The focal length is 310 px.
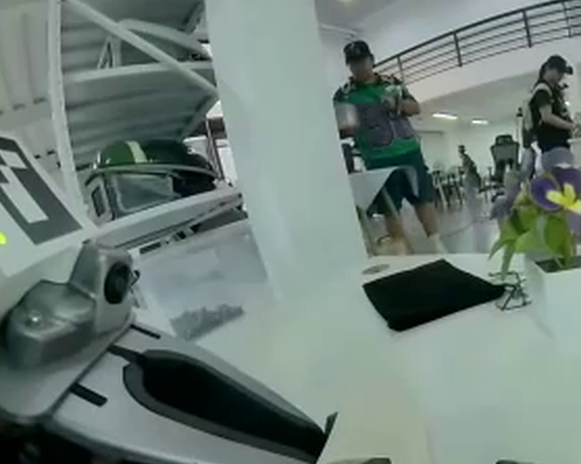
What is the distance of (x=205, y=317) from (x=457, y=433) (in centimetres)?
117.4

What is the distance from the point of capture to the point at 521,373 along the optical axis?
6.65 inches

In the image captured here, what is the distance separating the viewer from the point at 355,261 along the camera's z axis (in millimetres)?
1013

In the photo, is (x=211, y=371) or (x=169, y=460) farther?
(x=211, y=371)

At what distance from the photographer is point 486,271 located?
394mm

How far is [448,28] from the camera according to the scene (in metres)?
5.115

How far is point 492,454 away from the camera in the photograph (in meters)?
0.119

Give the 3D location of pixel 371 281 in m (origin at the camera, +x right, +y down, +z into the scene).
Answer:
(0.126, 0.079, 0.502)

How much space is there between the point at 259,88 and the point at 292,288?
562 millimetres

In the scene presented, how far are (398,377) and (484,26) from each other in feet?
21.459

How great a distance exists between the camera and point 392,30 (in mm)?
5972

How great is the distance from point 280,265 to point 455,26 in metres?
6.249

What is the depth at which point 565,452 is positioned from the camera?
9.2 centimetres

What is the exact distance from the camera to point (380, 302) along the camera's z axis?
411mm

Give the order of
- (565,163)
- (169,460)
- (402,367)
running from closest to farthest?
1. (169,460)
2. (565,163)
3. (402,367)

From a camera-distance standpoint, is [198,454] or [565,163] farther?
[565,163]

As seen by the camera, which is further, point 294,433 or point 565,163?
point 565,163

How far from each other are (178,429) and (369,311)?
0.340 m

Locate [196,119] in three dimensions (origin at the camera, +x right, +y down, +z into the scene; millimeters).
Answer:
(-447, -514, 1591)

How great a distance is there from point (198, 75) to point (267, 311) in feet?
2.698

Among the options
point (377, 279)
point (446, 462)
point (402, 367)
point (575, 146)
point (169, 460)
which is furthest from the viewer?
point (575, 146)

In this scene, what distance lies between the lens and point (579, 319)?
0.172m

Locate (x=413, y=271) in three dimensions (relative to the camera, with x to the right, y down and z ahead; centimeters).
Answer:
(19.3, 6.0, 48.5)
